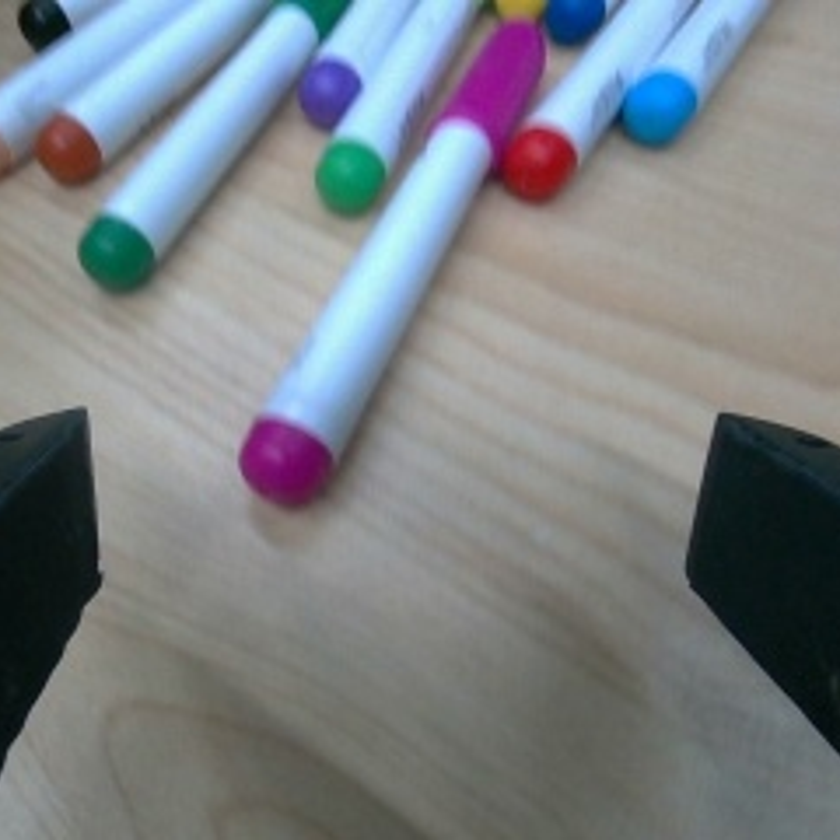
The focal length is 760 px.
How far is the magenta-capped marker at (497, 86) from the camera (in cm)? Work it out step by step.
Real span ≈ 1.4 cm
Edges: (469, 72), (526, 100)
Apparent span = √((526 − 469)² + (100 − 72)²) = 64 px
Distance = focal length × real span / apparent span = 760 × 1.4 / 64 = 16.6 cm
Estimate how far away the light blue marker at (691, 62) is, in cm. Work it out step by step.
Real span ≈ 1.4 cm
Edges: (670, 45), (716, 83)
Apparent span = √((716 − 670)² + (83 − 45)²) = 60 px
Distance = focal length × real span / apparent span = 760 × 1.4 / 60 = 17.7 cm
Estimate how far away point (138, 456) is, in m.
0.14
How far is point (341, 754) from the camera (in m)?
0.11
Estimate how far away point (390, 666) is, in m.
0.12
